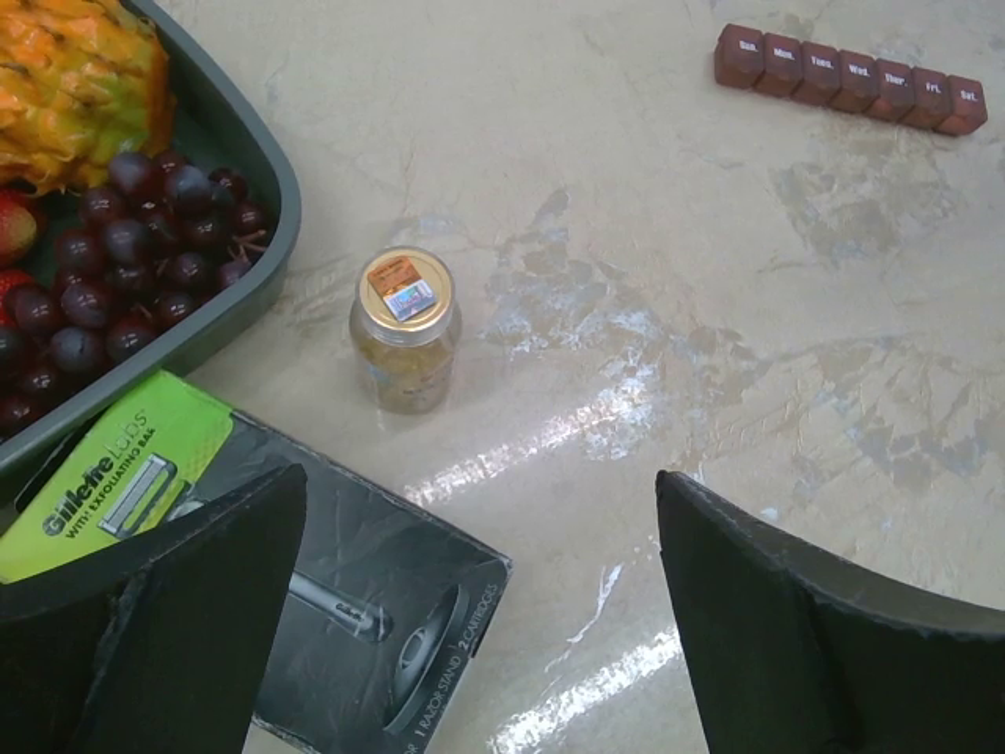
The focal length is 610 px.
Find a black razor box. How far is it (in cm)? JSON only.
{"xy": [379, 597], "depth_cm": 24.4}
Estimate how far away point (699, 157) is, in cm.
41.1
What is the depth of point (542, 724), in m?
0.285
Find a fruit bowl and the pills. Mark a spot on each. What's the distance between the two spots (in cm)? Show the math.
Fruit bowl: pixel (259, 173), depth ≈ 30.8 cm
Pills: pixel (850, 79), depth ≈ 42.6 cm
Difference across the image ≈ 38.1 cm
Depth difference = 42.6 - 30.8 = 11.8 cm
Straight-line distance = √(difference across the image² + depth difference²) = √(38.1² + 11.8²) = 39.9 cm
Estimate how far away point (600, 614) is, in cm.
30.6
